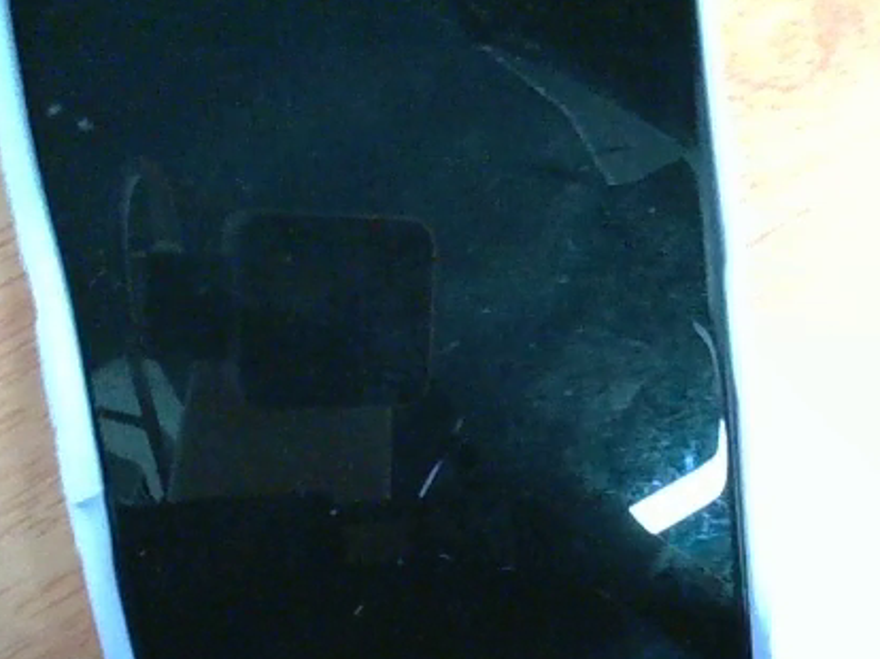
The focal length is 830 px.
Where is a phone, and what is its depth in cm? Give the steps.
Position in the image: (364, 192)
Edges: (59, 447), (731, 401)
Size in the image = sqrt((731 - 59)**2 + (447 - 401)**2) = 674 px
Actual size ~ 7.3 cm
Depth = focal length * actual size / size in the image = 830 * 7.3 / 674 = 9.0 cm
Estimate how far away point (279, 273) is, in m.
0.085
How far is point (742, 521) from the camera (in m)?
0.099
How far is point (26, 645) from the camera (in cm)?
9.5
